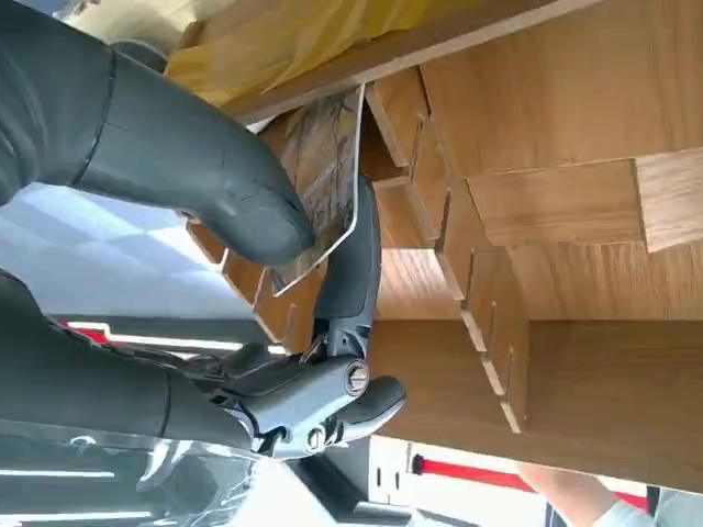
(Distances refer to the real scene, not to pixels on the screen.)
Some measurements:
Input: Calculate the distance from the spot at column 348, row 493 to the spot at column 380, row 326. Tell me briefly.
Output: ~1047 mm
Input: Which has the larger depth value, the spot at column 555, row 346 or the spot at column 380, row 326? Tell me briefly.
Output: the spot at column 380, row 326
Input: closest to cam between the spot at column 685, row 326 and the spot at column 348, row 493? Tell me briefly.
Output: That's the spot at column 685, row 326.
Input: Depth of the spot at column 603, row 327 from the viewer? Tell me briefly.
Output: Maybe 225 mm.
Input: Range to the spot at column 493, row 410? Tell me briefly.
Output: I'd say 236 mm.
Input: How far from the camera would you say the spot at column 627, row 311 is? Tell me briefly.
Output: Somewhere near 215 mm.
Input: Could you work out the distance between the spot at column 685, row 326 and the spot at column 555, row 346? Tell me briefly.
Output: Straight line: 52 mm.
